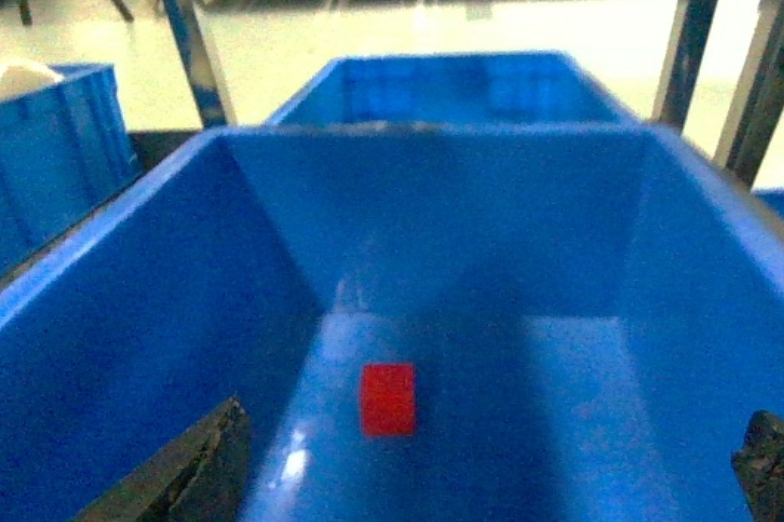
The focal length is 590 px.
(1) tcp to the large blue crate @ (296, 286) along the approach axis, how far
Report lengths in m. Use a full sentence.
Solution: In the pointing direction, the distance still to close between the jaws and the large blue crate @ (296, 286) is 0.371 meters.
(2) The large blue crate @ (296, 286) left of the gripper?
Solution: Yes.
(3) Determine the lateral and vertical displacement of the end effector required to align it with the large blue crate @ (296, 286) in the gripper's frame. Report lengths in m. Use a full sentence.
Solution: The sideways and vertical offset from the gripper's axis to the large blue crate @ (296, 286) is 0.141 meters left and 0.184 meters down.
